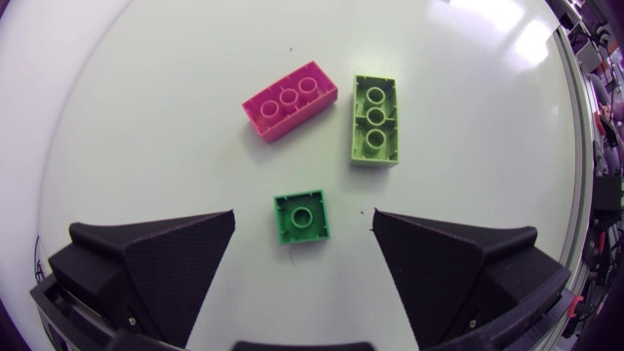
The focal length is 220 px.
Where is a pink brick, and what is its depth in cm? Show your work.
Pixel: (287, 103)
Endpoints: (253, 125), (328, 77)
Size in the image = √((328 − 253)² + (125 − 77)²) = 89 px
Real size ≈ 6.4 cm
Depth = focal length × real size / size in the image = 220 × 6.4 / 89 = 15.8 cm
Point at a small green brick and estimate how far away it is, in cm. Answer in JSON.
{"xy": [299, 208], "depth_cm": 13.4}
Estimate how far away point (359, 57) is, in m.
0.177
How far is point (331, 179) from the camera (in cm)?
15.7
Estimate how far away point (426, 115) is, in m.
0.158
